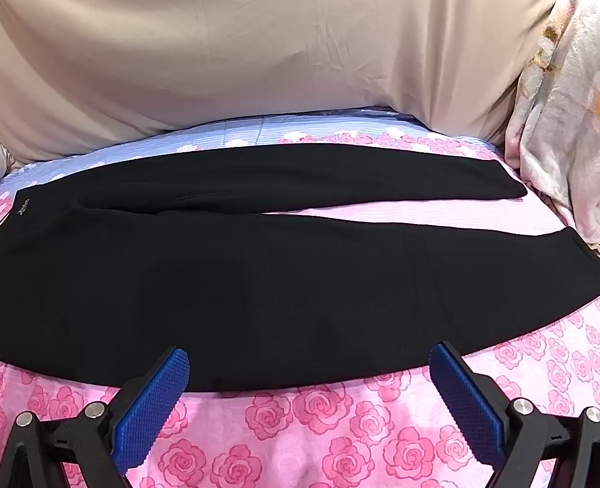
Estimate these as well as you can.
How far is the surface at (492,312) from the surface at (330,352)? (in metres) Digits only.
0.154
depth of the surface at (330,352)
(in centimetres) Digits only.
20.1
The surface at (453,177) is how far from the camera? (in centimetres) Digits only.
40.1
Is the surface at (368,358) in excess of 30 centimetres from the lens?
Nope
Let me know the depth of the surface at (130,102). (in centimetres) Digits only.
44.6
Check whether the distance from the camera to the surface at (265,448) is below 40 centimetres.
Yep
